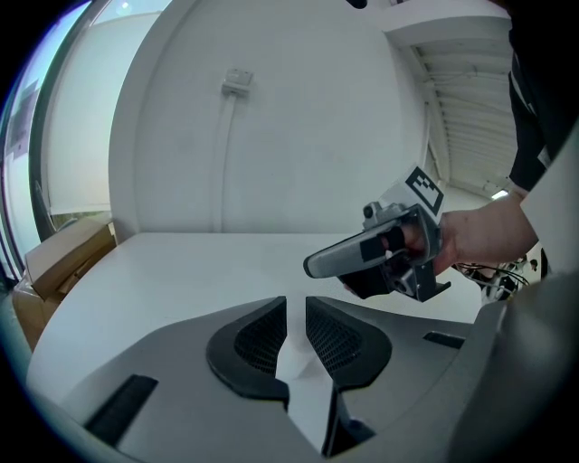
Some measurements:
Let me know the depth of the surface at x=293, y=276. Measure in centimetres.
29.7cm
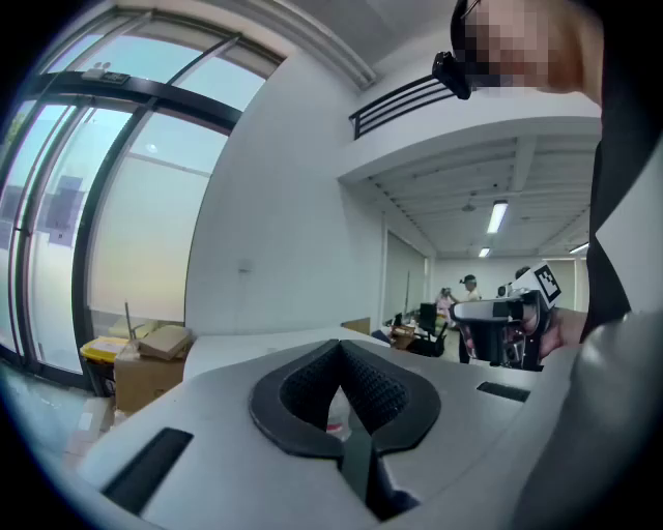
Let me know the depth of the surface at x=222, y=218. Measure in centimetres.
88.1cm
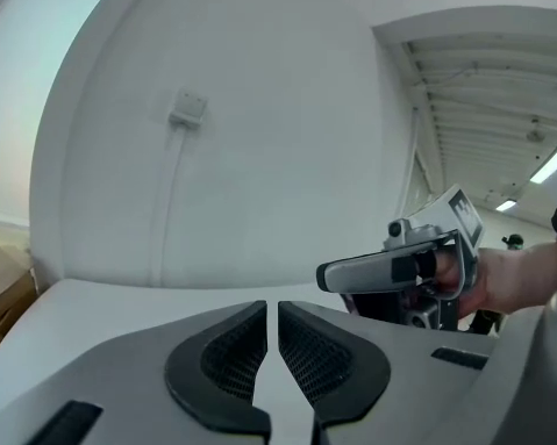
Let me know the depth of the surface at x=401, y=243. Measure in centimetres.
18.2cm
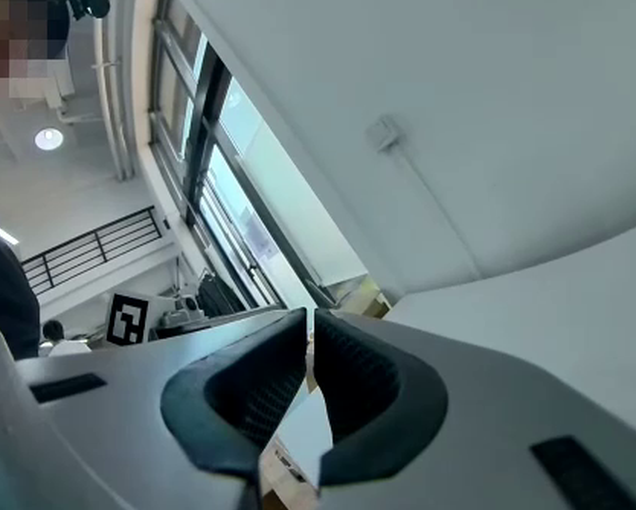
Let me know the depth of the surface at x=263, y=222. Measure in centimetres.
177.0cm
